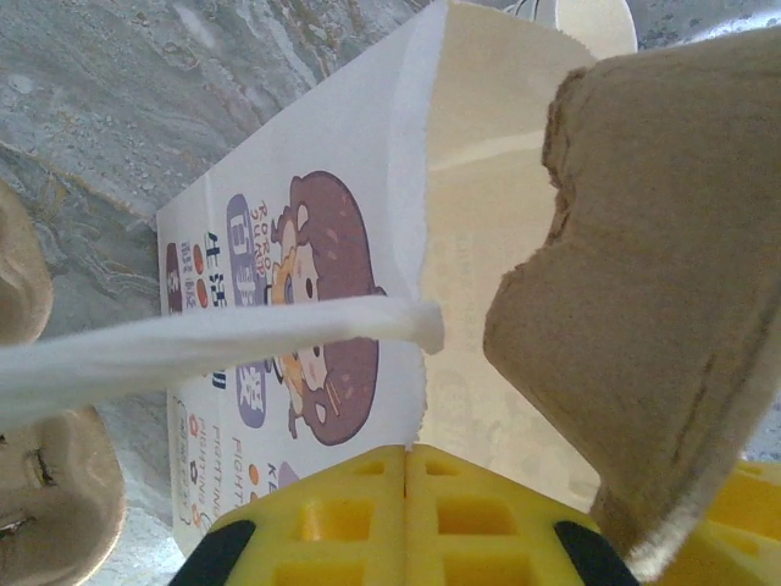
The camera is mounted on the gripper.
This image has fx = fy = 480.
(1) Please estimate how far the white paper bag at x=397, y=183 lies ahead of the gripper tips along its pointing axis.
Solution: 3.3 cm
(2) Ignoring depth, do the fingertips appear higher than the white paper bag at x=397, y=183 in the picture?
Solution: no
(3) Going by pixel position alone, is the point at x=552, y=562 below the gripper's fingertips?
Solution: yes
